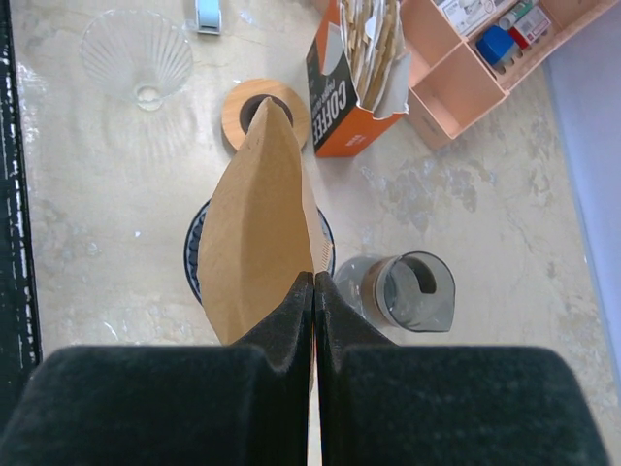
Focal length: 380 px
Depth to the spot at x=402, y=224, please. 488 mm.
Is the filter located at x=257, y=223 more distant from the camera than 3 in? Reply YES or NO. YES.
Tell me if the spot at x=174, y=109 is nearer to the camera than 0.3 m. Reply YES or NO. NO.
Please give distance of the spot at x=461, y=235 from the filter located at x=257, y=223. 421 mm.
